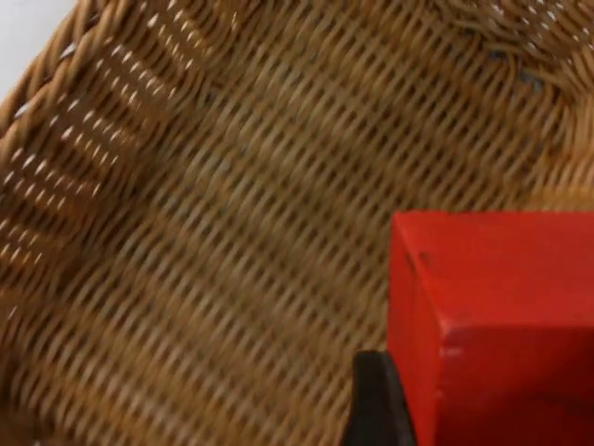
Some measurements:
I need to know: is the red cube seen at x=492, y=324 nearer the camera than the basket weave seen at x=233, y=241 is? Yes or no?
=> yes
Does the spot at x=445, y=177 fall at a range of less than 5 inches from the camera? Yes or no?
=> no
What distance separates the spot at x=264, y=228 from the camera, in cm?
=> 22.7
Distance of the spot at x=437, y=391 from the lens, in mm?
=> 78
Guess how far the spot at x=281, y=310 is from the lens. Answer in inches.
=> 8.8
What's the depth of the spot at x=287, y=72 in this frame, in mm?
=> 232
